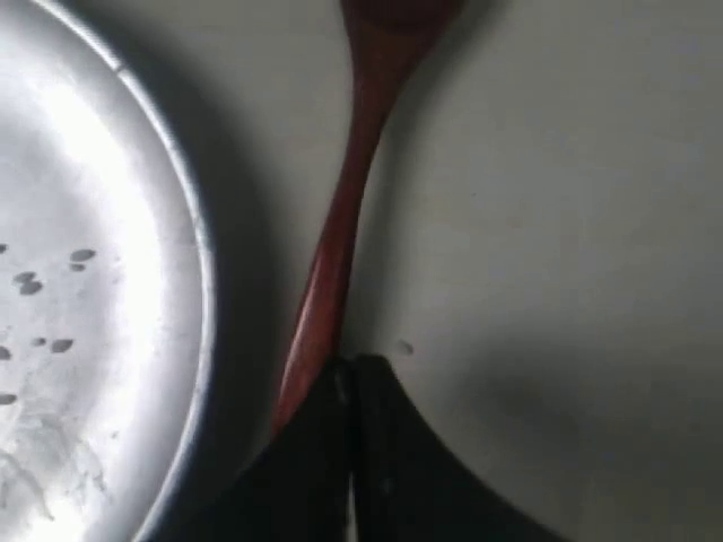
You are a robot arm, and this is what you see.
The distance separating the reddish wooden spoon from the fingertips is 0.10 metres.
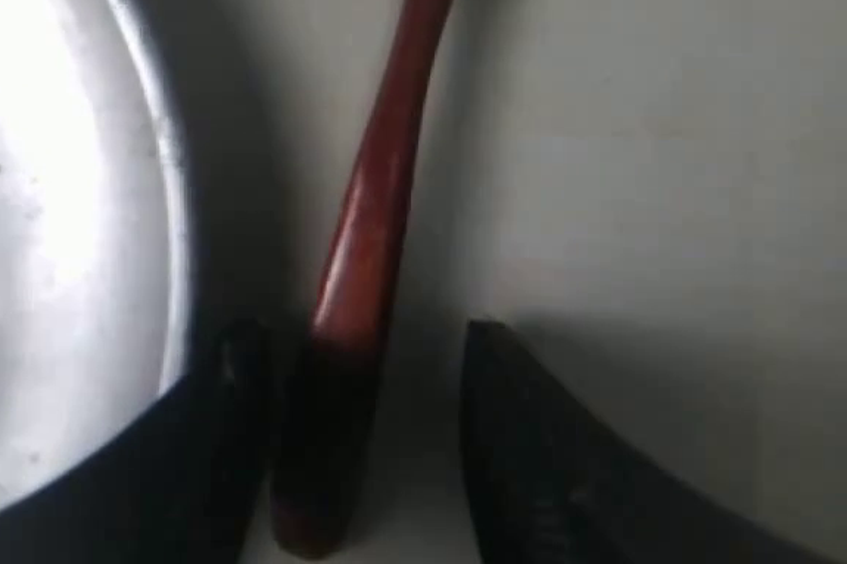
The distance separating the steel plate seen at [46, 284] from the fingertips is 0.06 metres.
